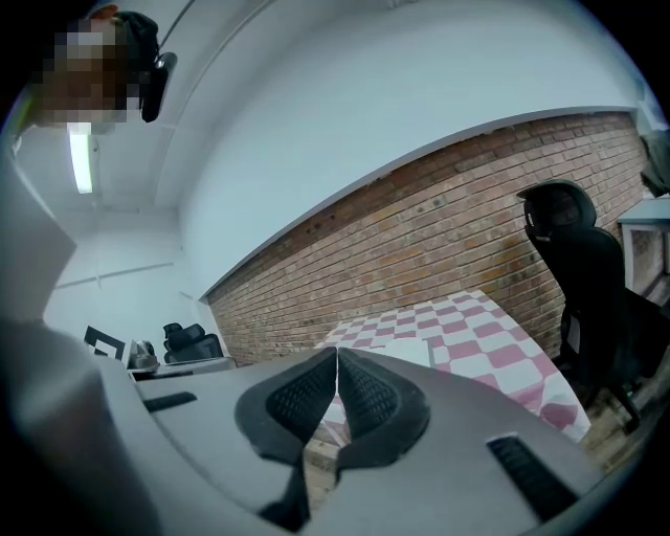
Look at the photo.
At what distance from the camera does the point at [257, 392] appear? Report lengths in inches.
Roughly 2.0 in.
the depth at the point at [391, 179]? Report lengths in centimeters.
Roughly 72.0 cm from the viewpoint.
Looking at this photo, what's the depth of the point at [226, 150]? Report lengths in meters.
Close to 1.086 m.
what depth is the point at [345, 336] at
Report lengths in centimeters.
Estimated at 73.9 cm.
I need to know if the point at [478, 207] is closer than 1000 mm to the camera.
yes
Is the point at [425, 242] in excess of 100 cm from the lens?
no
